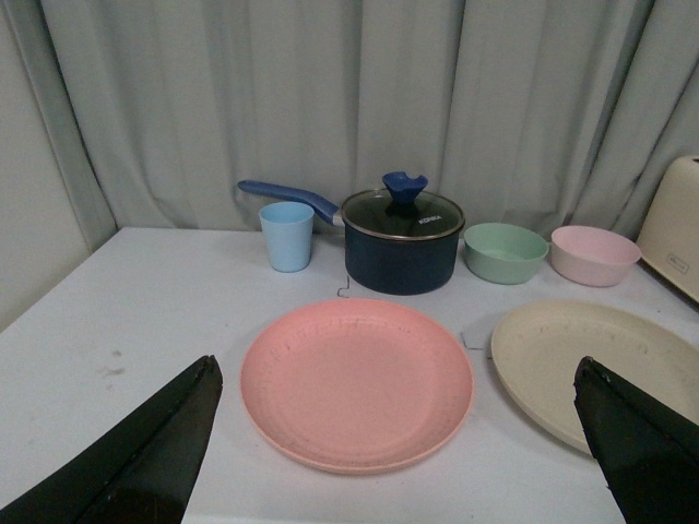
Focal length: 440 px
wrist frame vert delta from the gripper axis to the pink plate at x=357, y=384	Down by 252 millimetres.
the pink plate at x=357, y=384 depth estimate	439 millimetres.
